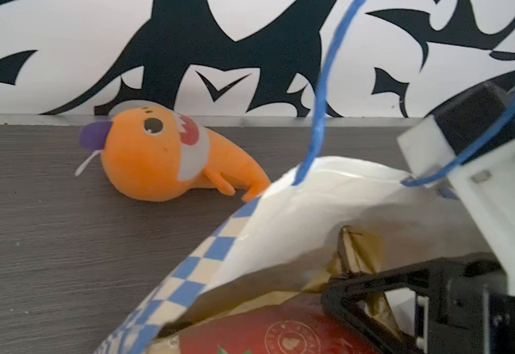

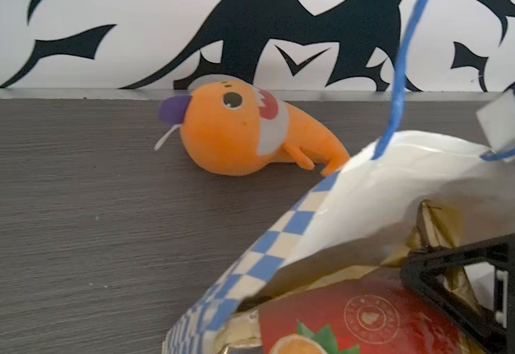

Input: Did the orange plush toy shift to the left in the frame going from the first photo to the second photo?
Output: no
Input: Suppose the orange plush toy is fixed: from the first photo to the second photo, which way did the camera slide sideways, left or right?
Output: left
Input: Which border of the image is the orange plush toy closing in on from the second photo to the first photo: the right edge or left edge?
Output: left edge
